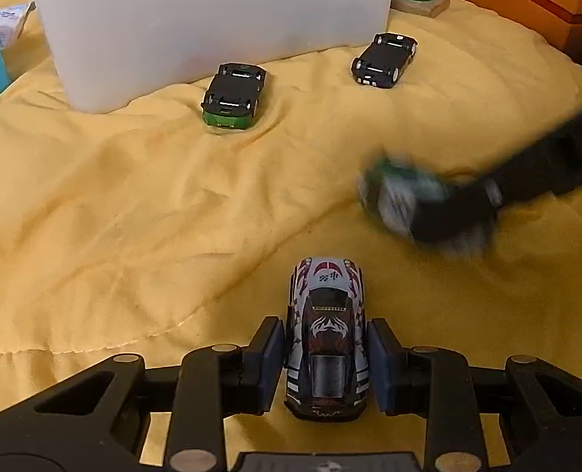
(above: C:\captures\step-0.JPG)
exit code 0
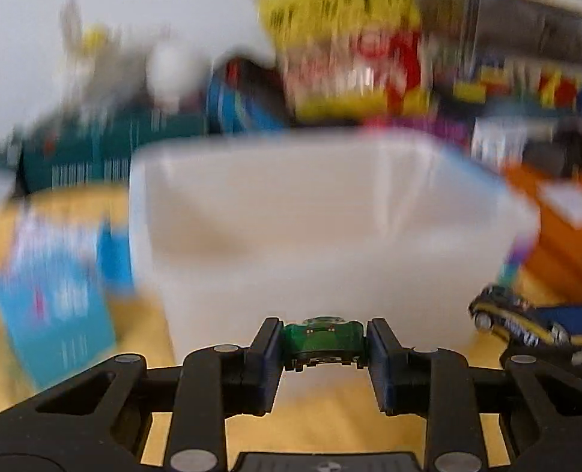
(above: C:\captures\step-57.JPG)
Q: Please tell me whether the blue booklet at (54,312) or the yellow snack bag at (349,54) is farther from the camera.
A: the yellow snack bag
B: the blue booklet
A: A
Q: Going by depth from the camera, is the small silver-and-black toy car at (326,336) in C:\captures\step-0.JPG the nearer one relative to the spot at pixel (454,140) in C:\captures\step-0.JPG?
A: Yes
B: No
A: A
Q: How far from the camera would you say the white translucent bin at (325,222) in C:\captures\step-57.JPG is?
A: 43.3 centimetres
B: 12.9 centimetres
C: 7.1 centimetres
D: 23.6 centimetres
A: A
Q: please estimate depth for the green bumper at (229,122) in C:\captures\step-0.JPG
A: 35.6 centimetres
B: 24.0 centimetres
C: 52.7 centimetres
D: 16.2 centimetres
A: B
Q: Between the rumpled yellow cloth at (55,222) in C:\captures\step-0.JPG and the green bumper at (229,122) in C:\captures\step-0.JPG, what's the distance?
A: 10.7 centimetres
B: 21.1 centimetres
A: A
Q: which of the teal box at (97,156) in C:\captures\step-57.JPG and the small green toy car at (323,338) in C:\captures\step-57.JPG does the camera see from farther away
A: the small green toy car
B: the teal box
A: B
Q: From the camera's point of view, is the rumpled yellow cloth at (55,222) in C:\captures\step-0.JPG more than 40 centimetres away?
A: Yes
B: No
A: B
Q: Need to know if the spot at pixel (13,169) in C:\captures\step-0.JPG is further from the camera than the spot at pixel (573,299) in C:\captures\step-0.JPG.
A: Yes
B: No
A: A
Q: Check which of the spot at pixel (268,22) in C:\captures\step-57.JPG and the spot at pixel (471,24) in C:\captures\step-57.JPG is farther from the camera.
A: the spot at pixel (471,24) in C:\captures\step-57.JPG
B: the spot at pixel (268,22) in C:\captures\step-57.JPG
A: B
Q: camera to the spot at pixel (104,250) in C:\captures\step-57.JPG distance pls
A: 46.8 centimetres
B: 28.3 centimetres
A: B
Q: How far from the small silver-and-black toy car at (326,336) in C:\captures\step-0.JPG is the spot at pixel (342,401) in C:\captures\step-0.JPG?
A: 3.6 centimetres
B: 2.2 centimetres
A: B
